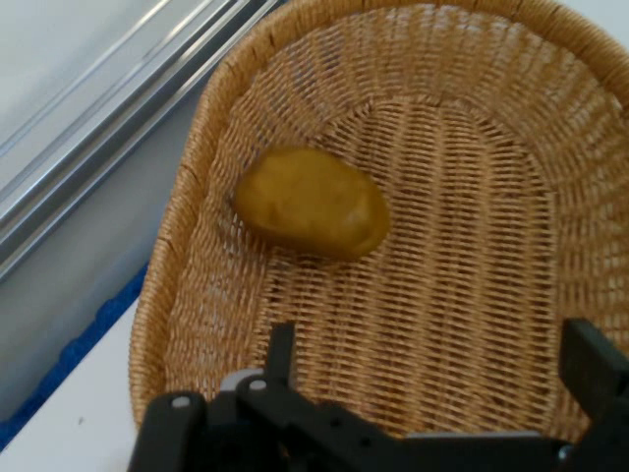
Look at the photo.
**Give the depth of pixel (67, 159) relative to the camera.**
452 millimeters

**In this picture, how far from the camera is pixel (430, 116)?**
404 millimeters

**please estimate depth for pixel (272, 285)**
358 millimeters

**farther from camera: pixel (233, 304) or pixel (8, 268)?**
Pixel (8, 268)

